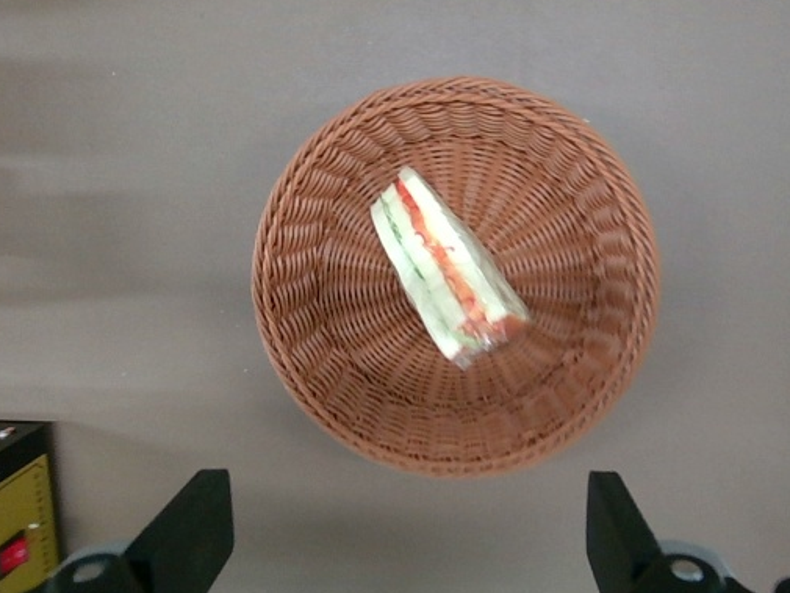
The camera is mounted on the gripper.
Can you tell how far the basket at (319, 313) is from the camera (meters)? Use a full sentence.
The camera sees the basket at (319, 313) at a depth of 0.484 meters.
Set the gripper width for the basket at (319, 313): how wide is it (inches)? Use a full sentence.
The real-world width of the basket at (319, 313) is close to 11.5 inches.
